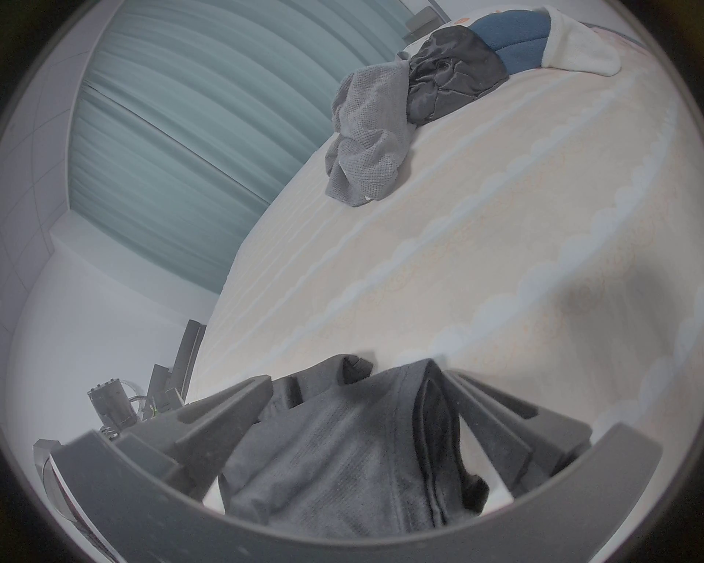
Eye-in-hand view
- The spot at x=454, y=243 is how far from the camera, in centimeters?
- 11.6 centimeters.
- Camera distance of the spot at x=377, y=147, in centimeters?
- 17.1 centimeters.
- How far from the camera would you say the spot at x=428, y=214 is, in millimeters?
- 144 millimeters.
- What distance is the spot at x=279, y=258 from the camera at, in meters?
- 0.378 meters.
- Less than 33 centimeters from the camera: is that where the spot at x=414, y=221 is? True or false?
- True.
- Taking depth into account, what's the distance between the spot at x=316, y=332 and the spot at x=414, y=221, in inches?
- 5.3 inches.
